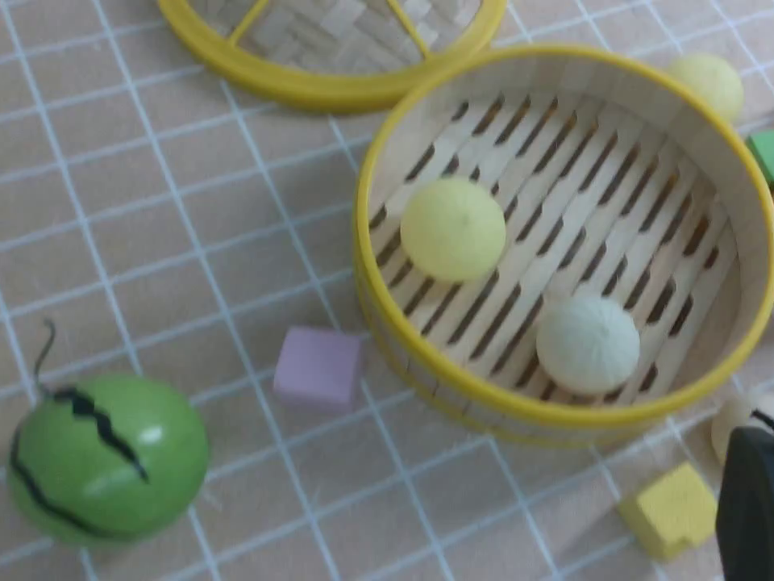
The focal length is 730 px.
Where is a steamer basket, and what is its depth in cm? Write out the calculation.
Location: (618, 172)
Edge pixels: (553, 443), (579, 47)
Span in the image = √((579 − 553)² + (443 − 47)²) = 397 px
Actual span ≈ 21.8 cm
Distance from the camera = focal length × actual span ÷ span in the image = 730 × 21.8 ÷ 397 = 40.1 cm
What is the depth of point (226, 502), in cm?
35.3
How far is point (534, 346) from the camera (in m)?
0.375
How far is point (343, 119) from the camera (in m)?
0.442
